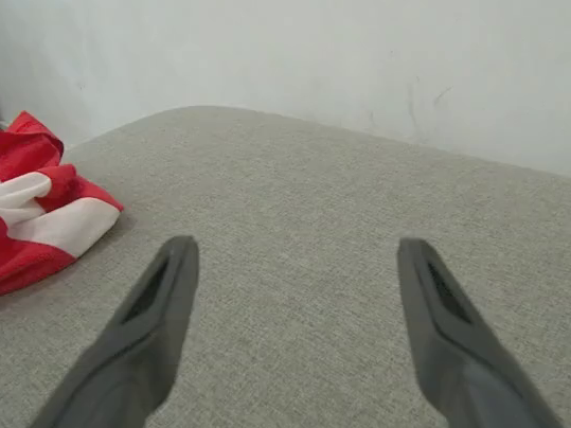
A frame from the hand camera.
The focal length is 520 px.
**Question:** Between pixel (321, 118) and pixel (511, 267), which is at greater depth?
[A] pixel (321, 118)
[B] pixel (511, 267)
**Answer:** [A] pixel (321, 118)

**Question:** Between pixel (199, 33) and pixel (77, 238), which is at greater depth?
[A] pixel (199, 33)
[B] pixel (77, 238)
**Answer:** [A] pixel (199, 33)

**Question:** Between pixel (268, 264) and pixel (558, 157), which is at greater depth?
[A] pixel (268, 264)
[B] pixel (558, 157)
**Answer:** [B] pixel (558, 157)

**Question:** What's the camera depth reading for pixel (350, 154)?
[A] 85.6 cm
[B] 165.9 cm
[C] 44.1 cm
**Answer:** [C] 44.1 cm

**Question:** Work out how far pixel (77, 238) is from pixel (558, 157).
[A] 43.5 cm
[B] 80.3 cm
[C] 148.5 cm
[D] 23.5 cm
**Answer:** [A] 43.5 cm

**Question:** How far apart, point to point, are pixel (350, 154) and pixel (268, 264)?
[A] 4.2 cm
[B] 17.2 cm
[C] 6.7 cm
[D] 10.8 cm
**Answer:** [B] 17.2 cm

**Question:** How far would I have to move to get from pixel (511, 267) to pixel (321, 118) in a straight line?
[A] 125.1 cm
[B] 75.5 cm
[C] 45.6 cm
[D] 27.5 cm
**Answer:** [C] 45.6 cm

